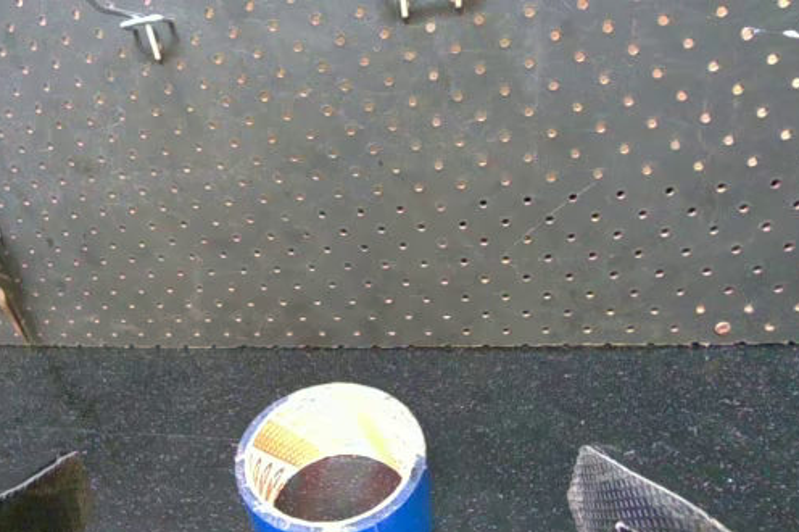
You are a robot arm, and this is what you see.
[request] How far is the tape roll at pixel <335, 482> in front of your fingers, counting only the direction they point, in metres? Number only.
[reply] 0.133
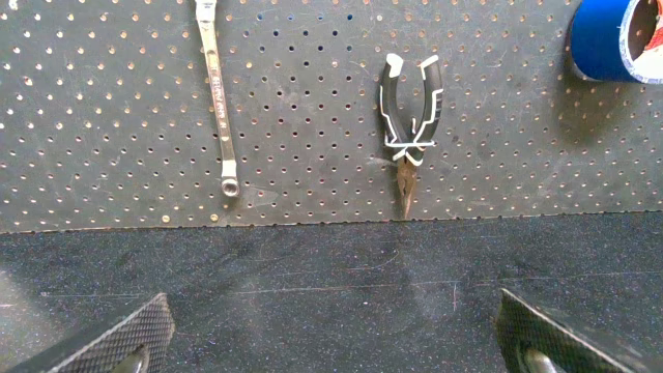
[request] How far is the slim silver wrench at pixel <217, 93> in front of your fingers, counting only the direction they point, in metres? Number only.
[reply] 0.234
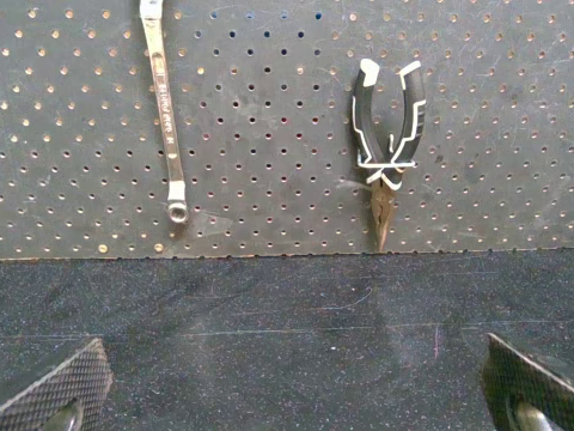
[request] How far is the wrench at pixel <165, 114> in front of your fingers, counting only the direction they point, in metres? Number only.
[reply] 0.235
